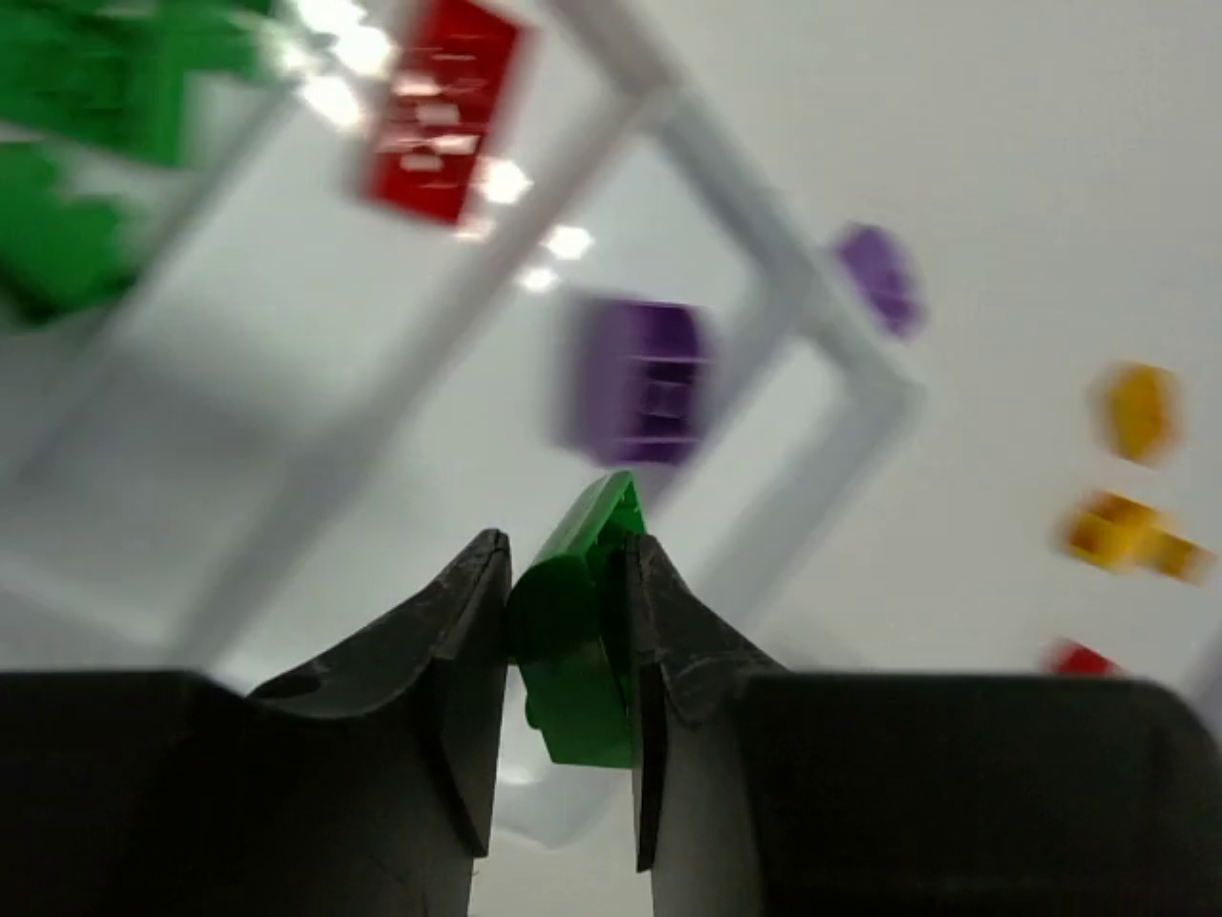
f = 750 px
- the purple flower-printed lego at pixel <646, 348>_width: 1.8 inches
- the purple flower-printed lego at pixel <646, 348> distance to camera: 10.2 inches
